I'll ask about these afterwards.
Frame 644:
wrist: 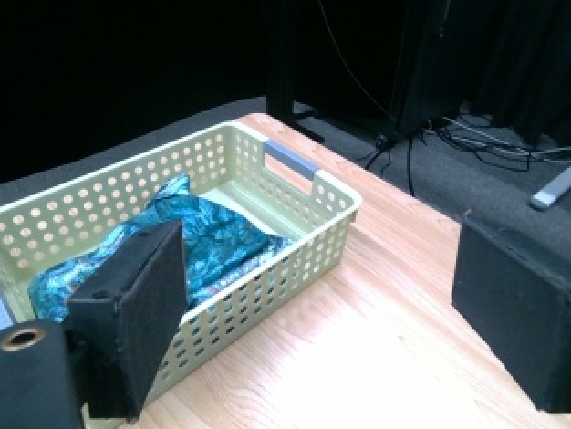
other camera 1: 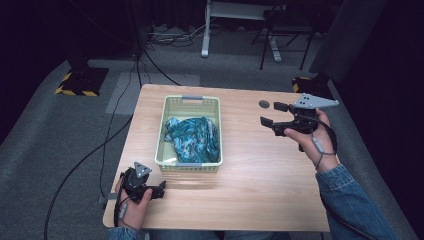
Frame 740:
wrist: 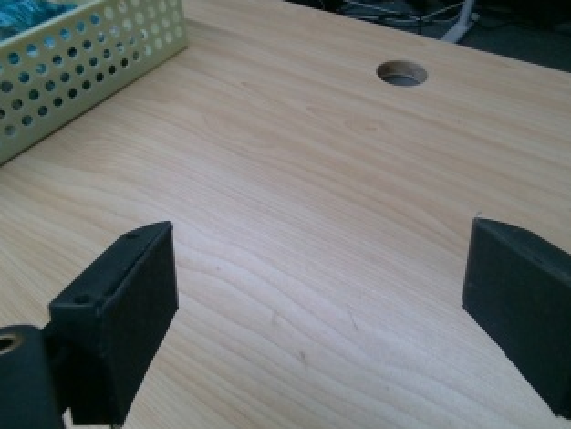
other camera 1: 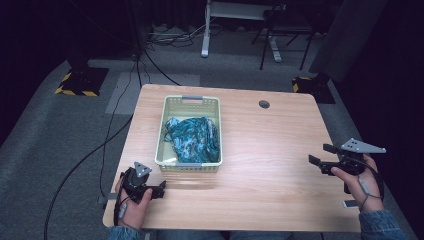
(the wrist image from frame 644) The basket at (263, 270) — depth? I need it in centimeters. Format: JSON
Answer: {"answer_cm": 30.4}
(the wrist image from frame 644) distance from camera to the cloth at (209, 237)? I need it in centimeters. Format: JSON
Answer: {"answer_cm": 37.9}
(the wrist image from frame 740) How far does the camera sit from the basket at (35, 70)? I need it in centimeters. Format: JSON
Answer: {"answer_cm": 30.5}
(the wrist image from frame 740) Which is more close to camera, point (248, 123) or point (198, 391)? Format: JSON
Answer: {"answer": "point (198, 391)"}
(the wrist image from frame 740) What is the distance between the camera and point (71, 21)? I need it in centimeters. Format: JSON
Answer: {"answer_cm": 30.9}
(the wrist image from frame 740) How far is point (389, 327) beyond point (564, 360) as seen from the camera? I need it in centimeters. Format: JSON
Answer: {"answer_cm": 15.4}
